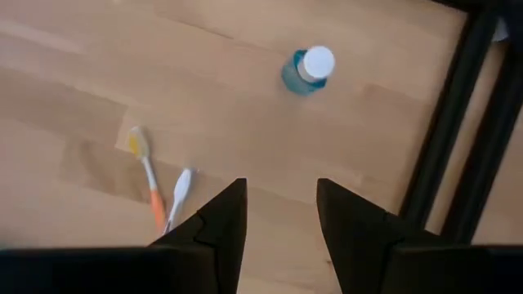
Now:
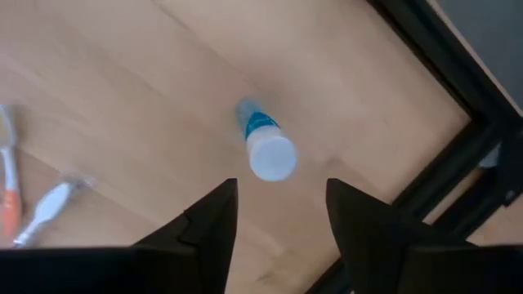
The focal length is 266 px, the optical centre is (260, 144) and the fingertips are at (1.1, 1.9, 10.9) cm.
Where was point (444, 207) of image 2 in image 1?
[487, 90]
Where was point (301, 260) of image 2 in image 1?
[381, 184]
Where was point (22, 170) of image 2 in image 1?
[157, 173]
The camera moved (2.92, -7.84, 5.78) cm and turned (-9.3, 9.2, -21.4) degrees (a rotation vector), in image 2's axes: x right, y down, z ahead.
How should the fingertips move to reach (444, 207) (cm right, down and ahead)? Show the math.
Same point in image 1: (487, 90)
Lens distortion: small
With the camera's turn undone = (487, 90) rotated by (9.3, -9.2, 21.4) degrees = (437, 126)
Parallax in y = 126 - 207 = -81 px
Pixels from centre = 126 - 144 = -18 px
Depth = (focal length * move down - pixels from centre * move ahead) / parallax = (266 * (-7.84) - (-18) * 5.78) / (-81) = (-2085.44 - (-104.04)) / (-81) = -1981.4 / (-81) = 24.5 cm
Right of the camera ≈ 17.2 cm
Down from the camera ≈ 5.9 cm
From the fingertips = (right, down, depth) - fingertips = (17.2, 5.9, 24.5) - (1.1, 1.9, 10.9) = (16.1, 4.0, 13.6) cm
If I closed now, would that point be between the fingertips? no
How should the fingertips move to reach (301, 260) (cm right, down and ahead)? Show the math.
Same point in image 1: (381, 184)
Lens distortion: small
With the camera's turn undone = (381, 184) rotated by (9.3, -9.2, 21.4) degrees = (318, 171)
Parallax in y = 171 - 260 = -89 px
Pixels from centre = 171 - 144 = 27 px
Depth = (focal length * move down - pixels from centre * move ahead) / parallax = (266 * (-7.84) - 27 * 5.78) / (-89) = (-2085.44 - 156.06) / (-89) = -2241.5 / (-89) = 25.2 cm
Right of the camera = (x - centre x) * depth / focal length = (301 - 260) * 25.2 / 266 = 3.9 cm
Down from the camera = (y - centre y) * depth / focal length = (260 - 144) * 25.2 / 266 = 11.0 cm
From the fingertips = (right, down, depth) - fingertips = (3.9, 11.0, 25.2) - (1.1, 1.9, 10.9) = (2.8, 9.1, 14.3) cm
If I closed now, would that point be between the fingertips? no
